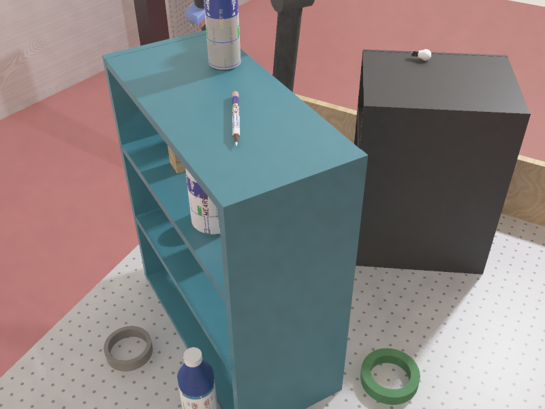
Q: In this picture, how far from the camera is the pencil at (x=236, y=116), in metres? Answer in JSON.
A: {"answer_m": 0.905}
Q: Less than 3 m between the lens and the bottle at (x=196, y=382)? Answer in JSON.
A: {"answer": true}
Q: Which one is less deep in the scene, the point at (x=434, y=405) or the point at (x=366, y=265)? Answer in JSON.
A: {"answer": "point at (x=434, y=405)"}
Q: Give the 3D distance separating the pencil at (x=236, y=116) and the bottle at (x=196, y=382). (Unit: metres) Answer in JSON.
A: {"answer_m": 0.448}
Q: how far away is the point at (x=189, y=373) from the camera in this shot
(Unit: metres) Answer in JSON.
A: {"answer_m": 1.041}
Q: In this image, is the point at (x=479, y=403) over 0.49 m away from the camera? Answer in JSON.
A: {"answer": true}
Q: What distance separates the point at (x=366, y=265) from the point at (x=468, y=250), in metres? Answer in JSON.
A: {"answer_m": 0.225}
Q: I'd like the distance from the camera to the point at (x=207, y=344). (Unit: metres) Answer in JSON.
A: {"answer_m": 1.257}
